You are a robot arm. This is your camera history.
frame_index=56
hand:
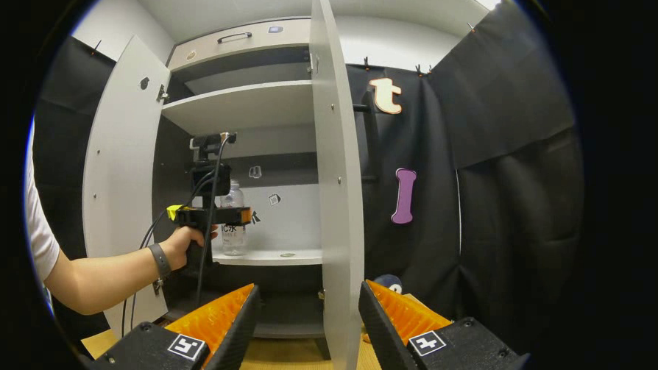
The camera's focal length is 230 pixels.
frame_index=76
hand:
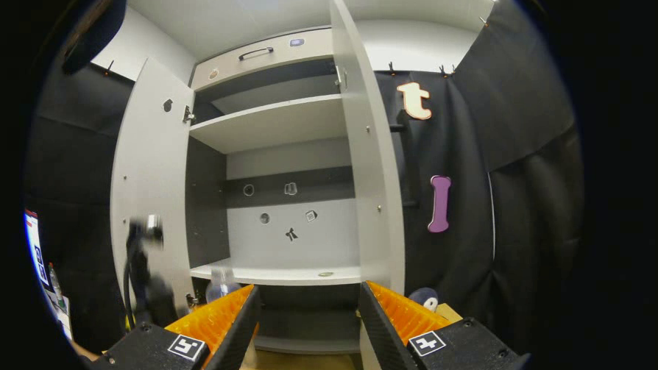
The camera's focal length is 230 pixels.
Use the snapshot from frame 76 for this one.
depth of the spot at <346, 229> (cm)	71.9
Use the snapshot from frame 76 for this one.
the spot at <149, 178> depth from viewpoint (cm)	40.4
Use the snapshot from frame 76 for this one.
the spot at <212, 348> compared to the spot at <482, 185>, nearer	spot at <212, 348>
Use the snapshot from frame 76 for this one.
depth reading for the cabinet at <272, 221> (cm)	76.7
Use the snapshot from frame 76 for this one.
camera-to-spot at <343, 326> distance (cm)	48.7
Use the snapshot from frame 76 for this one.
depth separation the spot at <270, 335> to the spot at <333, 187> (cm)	31.7
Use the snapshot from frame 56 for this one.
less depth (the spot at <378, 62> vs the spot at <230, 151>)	spot at <230, 151>
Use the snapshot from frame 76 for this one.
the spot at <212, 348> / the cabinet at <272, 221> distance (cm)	72.9
